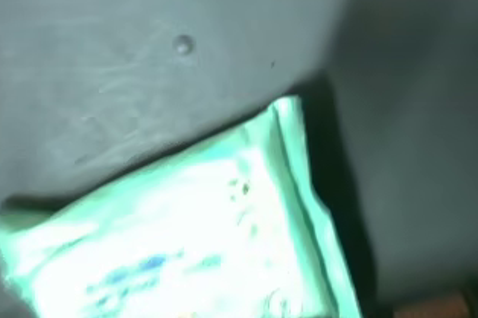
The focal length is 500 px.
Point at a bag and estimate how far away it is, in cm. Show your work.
Pixel: (191, 257)
Edge pixels: (25, 300), (328, 211)
Span in the image = sqrt((328 - 25)**2 + (300 - 211)**2) = 316 px
Actual span ~ 11.7 cm
Depth = focal length * actual span / span in the image = 500 * 11.7 / 316 = 18.5 cm
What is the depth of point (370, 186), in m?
0.18
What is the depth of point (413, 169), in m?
0.18
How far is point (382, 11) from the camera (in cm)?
16.4
